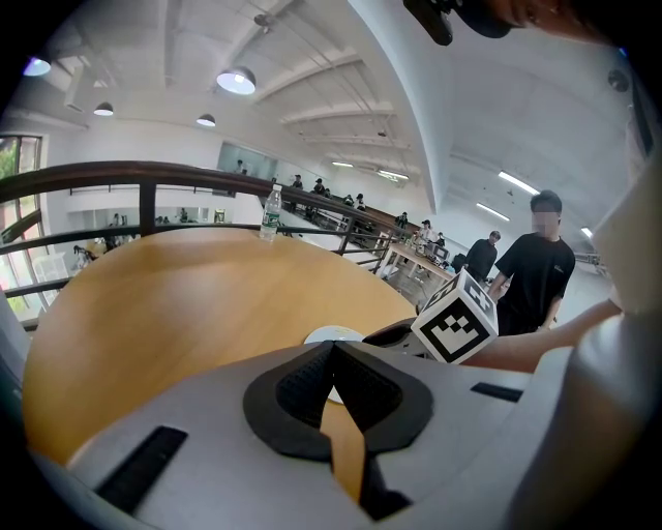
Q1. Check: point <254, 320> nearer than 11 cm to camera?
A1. No

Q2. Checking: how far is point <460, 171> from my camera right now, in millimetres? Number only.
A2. 3475

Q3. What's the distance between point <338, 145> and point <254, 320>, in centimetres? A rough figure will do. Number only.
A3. 697

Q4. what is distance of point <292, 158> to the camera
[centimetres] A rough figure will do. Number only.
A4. 606

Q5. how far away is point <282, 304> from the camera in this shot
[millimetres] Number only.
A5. 334

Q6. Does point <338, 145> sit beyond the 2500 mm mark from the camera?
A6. Yes

